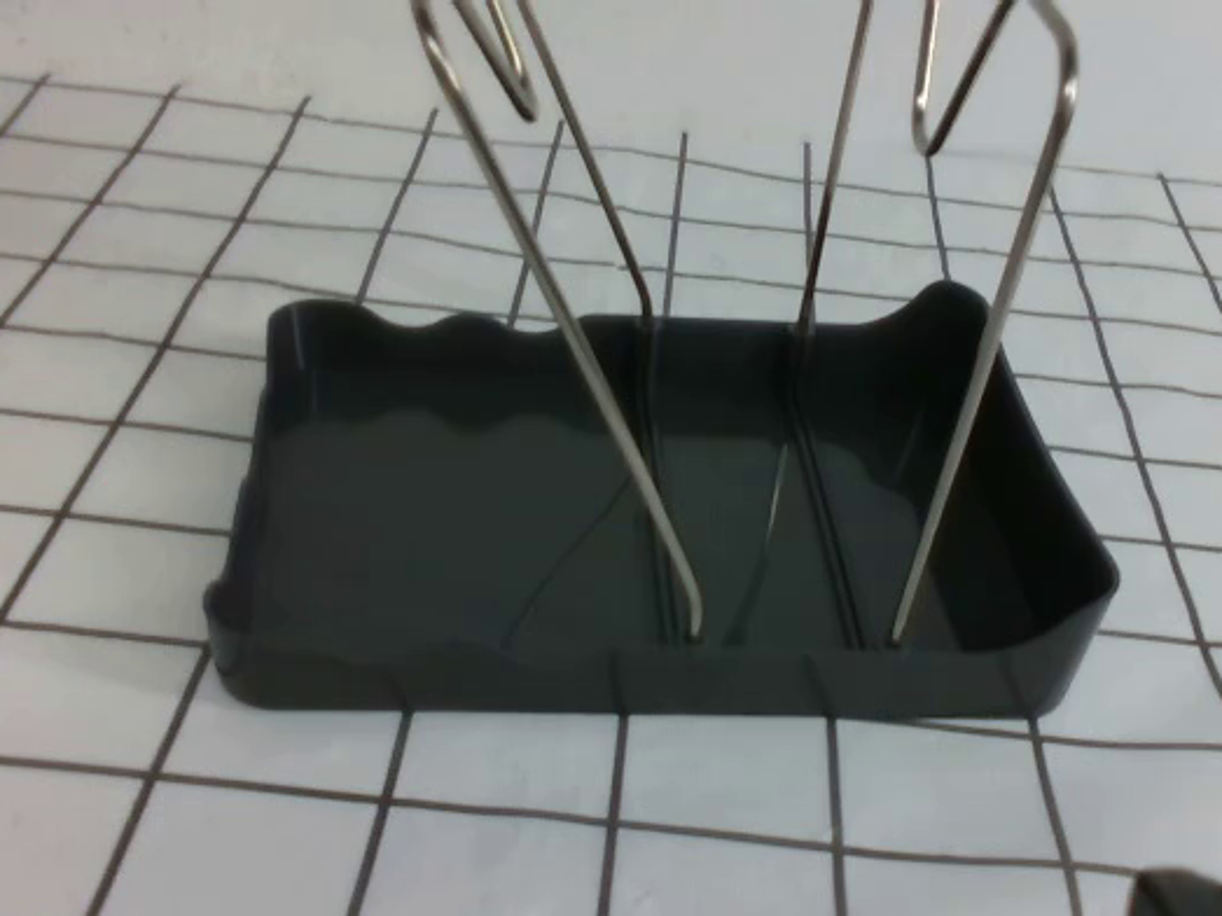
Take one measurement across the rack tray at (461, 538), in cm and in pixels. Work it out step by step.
Real size ≈ 21.2 cm
Opposite edges: (234, 518), (1073, 497)
Size in pixels = sqrt((1073 - 234)^2 + (518 - 497)^2) = 839 px
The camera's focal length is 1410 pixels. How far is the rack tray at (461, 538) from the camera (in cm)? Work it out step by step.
Distance = focal length * real size / size in pixels = 1410 * 21.2 / 839 = 35.6 cm
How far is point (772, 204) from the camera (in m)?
0.529
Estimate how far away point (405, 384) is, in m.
0.422
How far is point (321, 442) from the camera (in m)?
0.400
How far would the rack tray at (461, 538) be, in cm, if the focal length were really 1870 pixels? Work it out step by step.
Distance = focal length * real size / size in pixels = 1870 * 21.2 / 839 = 47.3 cm
